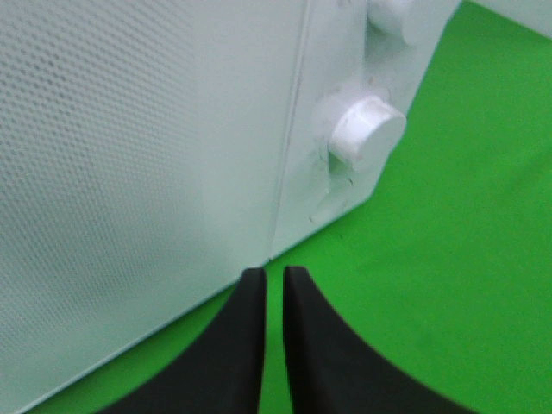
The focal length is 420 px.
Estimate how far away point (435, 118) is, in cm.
43.0
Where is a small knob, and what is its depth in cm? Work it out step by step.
Position in the image: (368, 131)
Opposite edges: (346, 162), (387, 103)
Apparent span = sqrt((387 - 346)^2 + (162 - 103)^2) = 72 px
Real span ≈ 3.6 cm
Depth = focal length * real span / apparent span = 420 * 3.6 / 72 = 21.0 cm
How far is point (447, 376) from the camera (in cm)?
25.8
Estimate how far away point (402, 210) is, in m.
0.346
